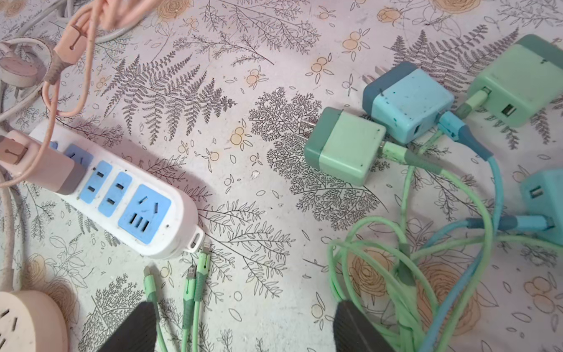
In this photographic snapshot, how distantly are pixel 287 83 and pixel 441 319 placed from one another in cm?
19.3

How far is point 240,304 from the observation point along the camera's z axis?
0.20 meters

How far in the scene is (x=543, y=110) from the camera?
0.22 metres

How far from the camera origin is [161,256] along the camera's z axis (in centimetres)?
19.9

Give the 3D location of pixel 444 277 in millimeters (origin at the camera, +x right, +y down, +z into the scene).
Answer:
(101, 59, 197)

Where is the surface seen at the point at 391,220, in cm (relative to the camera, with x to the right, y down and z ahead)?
(7.5, 2.8, 21.1)

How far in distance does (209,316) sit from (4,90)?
0.37 metres

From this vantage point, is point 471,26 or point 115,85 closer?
point 471,26

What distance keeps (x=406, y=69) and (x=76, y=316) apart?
313mm

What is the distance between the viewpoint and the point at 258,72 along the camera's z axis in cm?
26.6

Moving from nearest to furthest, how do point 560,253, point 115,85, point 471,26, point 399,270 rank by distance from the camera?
1. point 399,270
2. point 560,253
3. point 471,26
4. point 115,85

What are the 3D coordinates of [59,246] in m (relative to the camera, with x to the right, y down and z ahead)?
(-0.202, 0.060, 0.233)

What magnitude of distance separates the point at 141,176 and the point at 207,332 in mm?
119

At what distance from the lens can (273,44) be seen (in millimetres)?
275

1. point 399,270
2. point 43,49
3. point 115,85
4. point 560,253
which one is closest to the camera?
point 399,270

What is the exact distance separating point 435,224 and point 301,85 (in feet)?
0.47

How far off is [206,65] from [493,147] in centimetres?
24.9

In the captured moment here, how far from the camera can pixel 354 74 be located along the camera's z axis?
252 mm

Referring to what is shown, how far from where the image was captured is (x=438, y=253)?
0.663ft

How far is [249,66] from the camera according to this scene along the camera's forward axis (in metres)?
0.27

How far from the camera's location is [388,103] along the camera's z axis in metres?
0.21

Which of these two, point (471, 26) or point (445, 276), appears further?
point (471, 26)
